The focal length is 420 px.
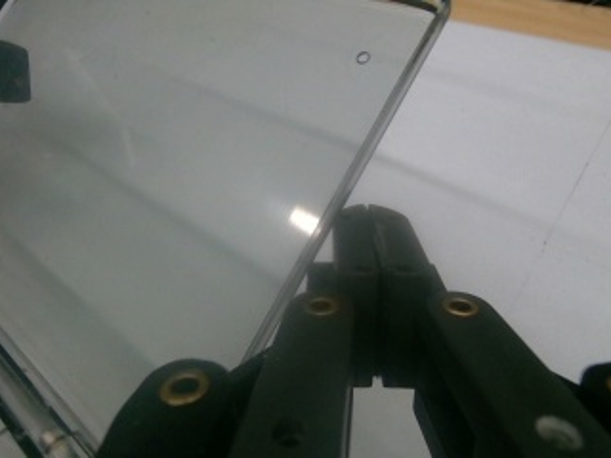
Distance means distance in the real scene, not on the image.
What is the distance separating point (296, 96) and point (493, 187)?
12.6 centimetres

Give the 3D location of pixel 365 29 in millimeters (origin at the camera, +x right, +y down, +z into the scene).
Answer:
(42, -138, 284)

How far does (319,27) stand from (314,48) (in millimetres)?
29

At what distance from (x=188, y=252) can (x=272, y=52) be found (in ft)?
0.547

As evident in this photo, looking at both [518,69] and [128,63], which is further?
[128,63]

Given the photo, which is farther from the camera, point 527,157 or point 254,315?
point 527,157

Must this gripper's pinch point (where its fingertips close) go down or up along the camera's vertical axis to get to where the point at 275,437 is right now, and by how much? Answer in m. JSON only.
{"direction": "down", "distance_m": 0.017}

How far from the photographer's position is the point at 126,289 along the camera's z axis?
17.4 centimetres

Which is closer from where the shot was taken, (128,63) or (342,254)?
(342,254)

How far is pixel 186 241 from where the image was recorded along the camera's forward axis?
0.610 feet

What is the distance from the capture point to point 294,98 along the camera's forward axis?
244 millimetres

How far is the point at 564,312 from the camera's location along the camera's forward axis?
0.452 feet

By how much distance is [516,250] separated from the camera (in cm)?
15.6

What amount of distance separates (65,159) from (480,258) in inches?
8.76

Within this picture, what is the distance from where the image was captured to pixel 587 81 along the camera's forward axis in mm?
215

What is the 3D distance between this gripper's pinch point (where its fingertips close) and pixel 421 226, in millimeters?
67

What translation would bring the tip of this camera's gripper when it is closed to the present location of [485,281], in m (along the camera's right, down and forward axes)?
(0.051, 0.013, 0.038)

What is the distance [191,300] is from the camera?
0.165 m

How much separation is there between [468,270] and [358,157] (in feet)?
0.260

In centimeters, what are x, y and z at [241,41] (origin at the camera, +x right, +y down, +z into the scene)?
(-4.5, -13.4, 29.9)

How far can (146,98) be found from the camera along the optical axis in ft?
0.881

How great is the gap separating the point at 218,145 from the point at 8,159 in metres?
0.125

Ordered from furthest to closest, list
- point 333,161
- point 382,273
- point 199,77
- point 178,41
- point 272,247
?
point 178,41 > point 199,77 > point 333,161 > point 272,247 > point 382,273

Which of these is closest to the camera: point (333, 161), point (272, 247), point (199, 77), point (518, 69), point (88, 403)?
point (88, 403)

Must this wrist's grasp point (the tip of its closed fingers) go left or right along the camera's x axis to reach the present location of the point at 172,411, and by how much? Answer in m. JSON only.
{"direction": "left", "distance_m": 0.033}

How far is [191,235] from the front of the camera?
187mm

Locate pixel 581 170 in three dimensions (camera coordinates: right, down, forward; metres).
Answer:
(0.123, -0.026, 0.176)
